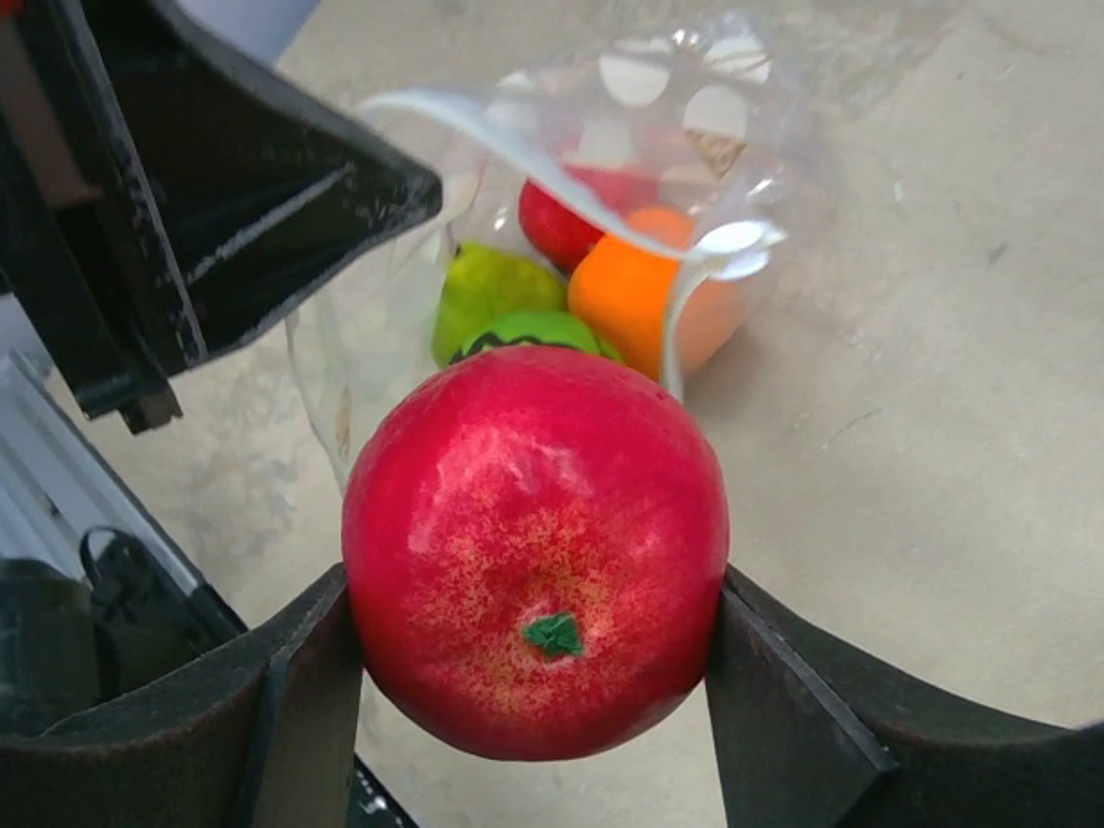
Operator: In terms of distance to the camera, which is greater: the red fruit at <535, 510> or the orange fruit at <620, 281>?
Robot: The orange fruit
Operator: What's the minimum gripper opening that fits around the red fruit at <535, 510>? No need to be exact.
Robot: About 6 cm
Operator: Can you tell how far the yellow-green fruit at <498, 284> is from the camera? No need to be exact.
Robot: About 33 cm
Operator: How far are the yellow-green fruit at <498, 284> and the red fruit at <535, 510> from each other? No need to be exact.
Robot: About 24 cm
